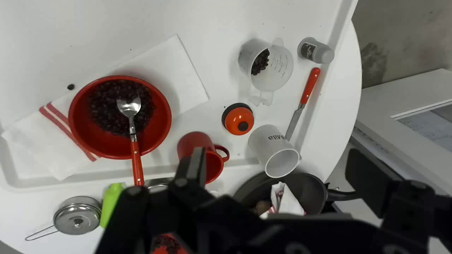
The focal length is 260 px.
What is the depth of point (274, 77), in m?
0.518
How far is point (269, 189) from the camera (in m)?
0.711
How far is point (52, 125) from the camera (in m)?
0.462
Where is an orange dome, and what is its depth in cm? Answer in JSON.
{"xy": [237, 121], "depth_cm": 53.7}
